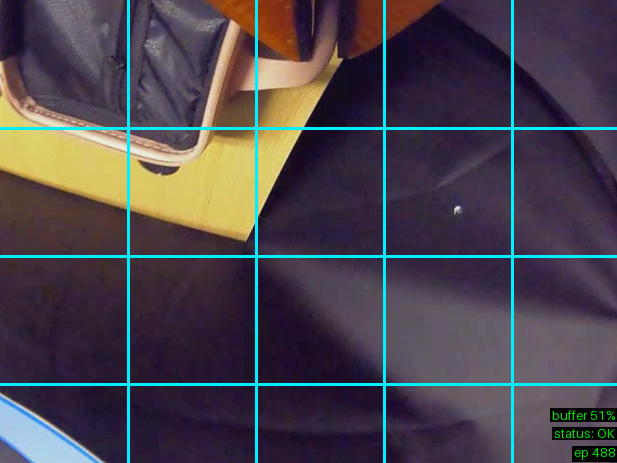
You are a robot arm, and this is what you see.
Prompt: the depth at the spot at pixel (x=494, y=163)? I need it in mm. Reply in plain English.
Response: The camera depth at the spot at pixel (x=494, y=163) is 324 mm.

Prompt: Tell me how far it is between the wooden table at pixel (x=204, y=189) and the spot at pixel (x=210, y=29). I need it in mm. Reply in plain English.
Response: Between the wooden table at pixel (x=204, y=189) and the spot at pixel (x=210, y=29), the distance is 248 mm.

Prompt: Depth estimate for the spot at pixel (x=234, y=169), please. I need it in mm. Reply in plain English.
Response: The range from the camera to the spot at pixel (x=234, y=169) is 343 mm.

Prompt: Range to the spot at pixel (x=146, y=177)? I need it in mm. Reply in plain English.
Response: From the viewpoint of this photo, the spot at pixel (x=146, y=177) is 356 mm away.

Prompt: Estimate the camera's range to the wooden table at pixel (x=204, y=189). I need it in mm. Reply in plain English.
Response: The image puts the wooden table at pixel (x=204, y=189) at a depth of 374 mm.

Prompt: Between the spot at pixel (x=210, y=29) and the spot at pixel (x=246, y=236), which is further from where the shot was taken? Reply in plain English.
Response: For the spot at pixel (x=246, y=236) versus the spot at pixel (x=210, y=29), the deeper object is the spot at pixel (x=246, y=236).

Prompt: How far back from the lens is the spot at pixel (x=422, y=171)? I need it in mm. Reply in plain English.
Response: Relative to the camera, the spot at pixel (x=422, y=171) sits at a depth of 381 mm.

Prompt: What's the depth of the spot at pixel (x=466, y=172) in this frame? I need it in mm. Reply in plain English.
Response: Seen from the camera, the spot at pixel (x=466, y=172) lies at a depth of 347 mm.

